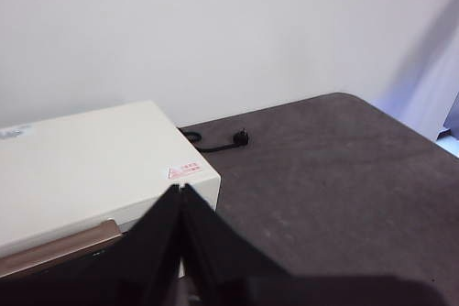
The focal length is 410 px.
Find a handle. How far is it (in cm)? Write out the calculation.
Position in the image: (51, 251)
Edge pixels: (48, 242), (56, 264)
Apparent size = sqrt((56 - 48)**2 + (264 - 242)**2) = 23 px
True size ~ 2.5 cm
Depth = focal length * true size / apparent size = 410 * 2.5 / 23 = 44.6 cm
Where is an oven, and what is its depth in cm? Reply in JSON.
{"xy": [46, 196], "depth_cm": 46.7}
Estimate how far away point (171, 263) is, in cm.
10.3
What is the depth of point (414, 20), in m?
1.192
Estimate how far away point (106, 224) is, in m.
0.458
